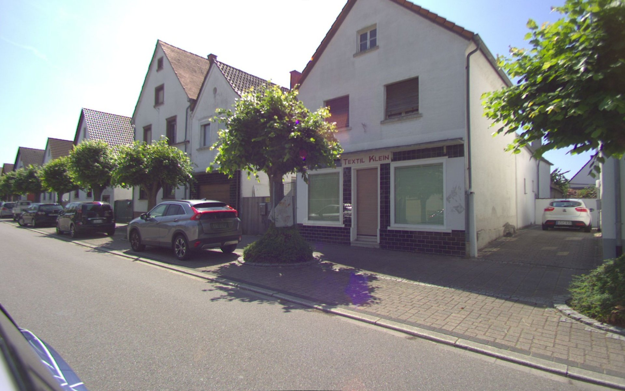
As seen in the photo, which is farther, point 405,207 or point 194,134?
point 194,134

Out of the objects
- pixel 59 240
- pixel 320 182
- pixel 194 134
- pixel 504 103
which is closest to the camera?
pixel 504 103

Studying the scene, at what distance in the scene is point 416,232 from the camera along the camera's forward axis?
9.74m

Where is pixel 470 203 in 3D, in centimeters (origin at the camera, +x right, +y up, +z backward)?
(440, -23, -875)

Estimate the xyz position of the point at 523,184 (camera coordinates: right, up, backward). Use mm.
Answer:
(10544, 459, -15840)

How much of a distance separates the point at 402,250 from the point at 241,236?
195 inches

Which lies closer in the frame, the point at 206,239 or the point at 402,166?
the point at 206,239

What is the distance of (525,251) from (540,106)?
18.4 ft

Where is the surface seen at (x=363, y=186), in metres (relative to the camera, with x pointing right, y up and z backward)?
(1.94, 0.26, -11.33)

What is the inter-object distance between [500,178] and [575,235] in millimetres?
3174

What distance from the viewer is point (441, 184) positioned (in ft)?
31.0

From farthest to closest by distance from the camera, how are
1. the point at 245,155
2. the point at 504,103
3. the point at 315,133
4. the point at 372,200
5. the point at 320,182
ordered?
the point at 320,182 > the point at 372,200 > the point at 245,155 > the point at 315,133 > the point at 504,103

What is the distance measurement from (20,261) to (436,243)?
1137cm

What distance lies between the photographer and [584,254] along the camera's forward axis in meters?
8.56

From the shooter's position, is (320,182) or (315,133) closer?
(315,133)

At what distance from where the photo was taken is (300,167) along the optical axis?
901cm

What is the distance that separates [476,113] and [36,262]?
12.8m

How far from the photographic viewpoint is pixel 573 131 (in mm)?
4812

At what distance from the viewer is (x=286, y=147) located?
7.89 metres

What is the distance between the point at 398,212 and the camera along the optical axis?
404 inches

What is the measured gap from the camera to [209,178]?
681 inches

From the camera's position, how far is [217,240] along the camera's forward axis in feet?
29.7

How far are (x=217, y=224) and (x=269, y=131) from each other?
306cm
